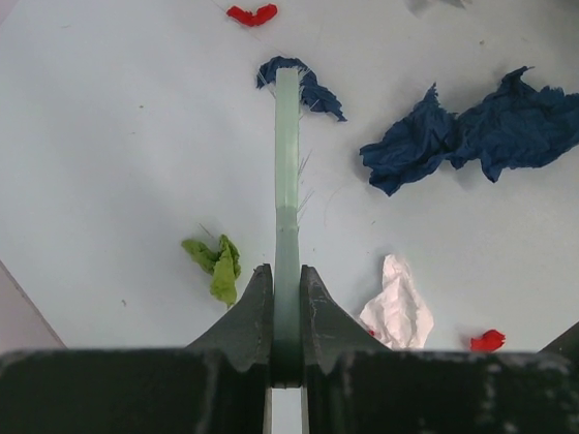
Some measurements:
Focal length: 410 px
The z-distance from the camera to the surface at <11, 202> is 52 centimetres.
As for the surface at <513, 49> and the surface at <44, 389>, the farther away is the surface at <513, 49>.
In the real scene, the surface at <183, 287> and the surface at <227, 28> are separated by 29 centimetres, point to point.
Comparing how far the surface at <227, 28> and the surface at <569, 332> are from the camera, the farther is the surface at <227, 28>.
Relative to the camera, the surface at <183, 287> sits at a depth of 46 centimetres.
